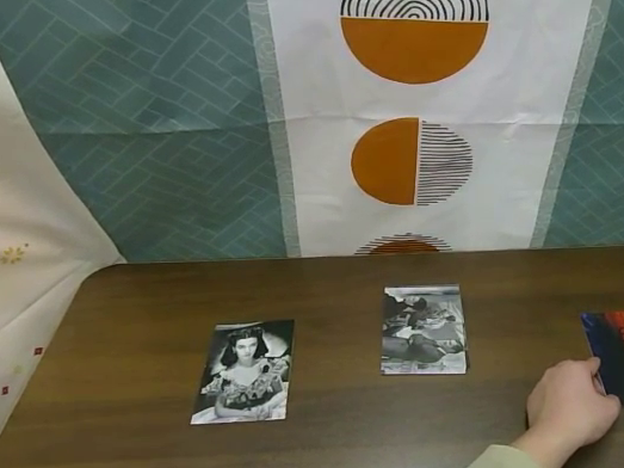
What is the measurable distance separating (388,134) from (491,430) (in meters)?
0.388

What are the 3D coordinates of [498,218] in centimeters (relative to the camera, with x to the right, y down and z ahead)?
(25.3, -2.3, 73.9)

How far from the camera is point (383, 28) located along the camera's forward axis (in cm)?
57.6

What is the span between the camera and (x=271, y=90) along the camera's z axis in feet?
2.065

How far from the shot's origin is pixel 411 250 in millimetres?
806

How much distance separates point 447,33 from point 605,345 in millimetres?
445

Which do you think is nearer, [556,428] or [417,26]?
[556,428]

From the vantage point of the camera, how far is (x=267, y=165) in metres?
0.720

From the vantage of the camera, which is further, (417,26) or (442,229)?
(442,229)

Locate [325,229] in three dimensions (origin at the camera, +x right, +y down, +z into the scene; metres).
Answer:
(0.019, -0.007, 0.783)

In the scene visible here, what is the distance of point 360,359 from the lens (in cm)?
67.4

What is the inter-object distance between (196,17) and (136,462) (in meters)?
0.499

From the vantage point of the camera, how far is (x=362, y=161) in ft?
2.285

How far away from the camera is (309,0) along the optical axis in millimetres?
566

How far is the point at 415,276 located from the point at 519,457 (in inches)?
13.60

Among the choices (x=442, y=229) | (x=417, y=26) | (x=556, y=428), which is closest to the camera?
(x=556, y=428)

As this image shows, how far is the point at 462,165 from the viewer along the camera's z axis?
2.247 ft

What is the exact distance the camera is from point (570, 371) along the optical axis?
55.3 cm

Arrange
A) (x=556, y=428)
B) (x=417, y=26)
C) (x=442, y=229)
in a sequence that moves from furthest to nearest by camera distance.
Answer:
(x=442, y=229) > (x=417, y=26) > (x=556, y=428)

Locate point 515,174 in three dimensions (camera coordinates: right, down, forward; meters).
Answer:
(0.259, -0.084, 0.686)

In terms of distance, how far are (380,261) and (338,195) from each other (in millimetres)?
136

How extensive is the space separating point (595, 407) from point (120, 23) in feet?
1.961
